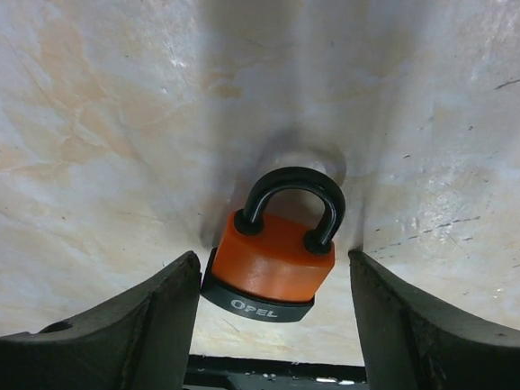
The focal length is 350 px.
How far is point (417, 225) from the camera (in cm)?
12.8
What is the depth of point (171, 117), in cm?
10.5
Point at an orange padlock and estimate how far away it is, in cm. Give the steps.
Position in the image: (271, 263)
Edge pixels: (228, 218), (329, 270)
Size in pixels = sqrt((329 - 228)**2 + (270 - 218)**2) = 114 px
Real size ~ 4.0 cm
Depth = focal length * real size / size in pixels = 350 * 4.0 / 114 = 12.3 cm
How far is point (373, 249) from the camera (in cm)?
14.2
